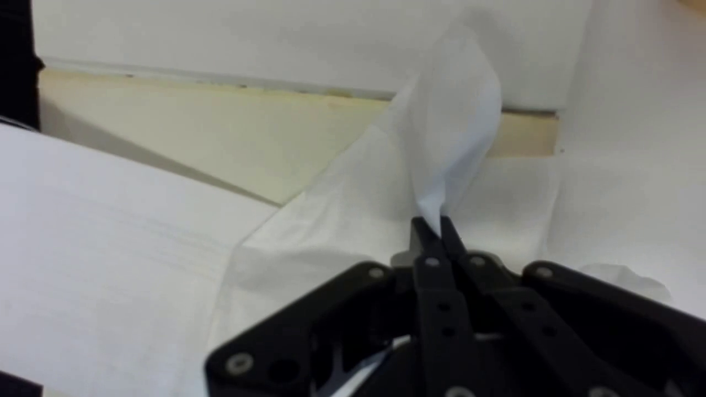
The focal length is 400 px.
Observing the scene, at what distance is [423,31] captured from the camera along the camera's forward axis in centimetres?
17.1

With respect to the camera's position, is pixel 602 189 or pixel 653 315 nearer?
pixel 653 315

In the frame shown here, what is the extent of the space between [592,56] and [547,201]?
0.065m

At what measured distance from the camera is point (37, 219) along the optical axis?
0.207 meters

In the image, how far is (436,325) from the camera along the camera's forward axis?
0.298 feet

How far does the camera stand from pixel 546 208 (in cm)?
18.1

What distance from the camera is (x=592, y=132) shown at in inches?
7.15

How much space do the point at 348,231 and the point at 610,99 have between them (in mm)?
130

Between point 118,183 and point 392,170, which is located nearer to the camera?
point 392,170

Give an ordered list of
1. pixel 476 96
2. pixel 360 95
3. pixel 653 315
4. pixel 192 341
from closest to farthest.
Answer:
pixel 653 315 < pixel 476 96 < pixel 360 95 < pixel 192 341

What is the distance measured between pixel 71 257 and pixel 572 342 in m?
0.230

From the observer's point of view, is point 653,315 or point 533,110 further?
point 533,110

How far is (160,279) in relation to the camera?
0.208 meters

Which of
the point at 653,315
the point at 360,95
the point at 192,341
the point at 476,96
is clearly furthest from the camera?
the point at 192,341

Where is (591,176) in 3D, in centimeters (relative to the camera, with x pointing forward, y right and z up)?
(18.5, 10.8, 1.1)

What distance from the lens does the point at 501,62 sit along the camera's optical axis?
0.170 metres

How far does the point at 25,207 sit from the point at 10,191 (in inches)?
0.42

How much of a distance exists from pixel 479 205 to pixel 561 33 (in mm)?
78

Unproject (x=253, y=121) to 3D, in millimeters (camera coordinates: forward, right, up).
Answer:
(188, -48, 37)

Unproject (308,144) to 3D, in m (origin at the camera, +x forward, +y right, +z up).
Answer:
(0.188, -0.022, 0.026)

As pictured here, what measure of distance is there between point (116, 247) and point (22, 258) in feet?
0.176

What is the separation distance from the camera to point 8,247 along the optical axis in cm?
21.3

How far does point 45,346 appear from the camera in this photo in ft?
0.732
